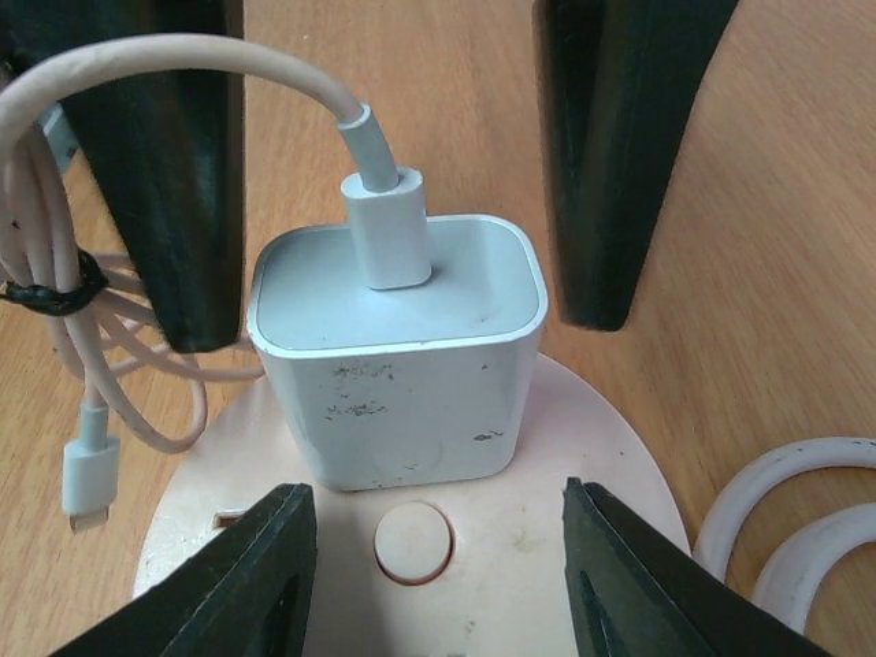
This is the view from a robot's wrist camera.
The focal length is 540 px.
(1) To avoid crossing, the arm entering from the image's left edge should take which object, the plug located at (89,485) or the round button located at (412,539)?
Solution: The plug.
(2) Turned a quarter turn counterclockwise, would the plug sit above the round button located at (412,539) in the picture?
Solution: No.
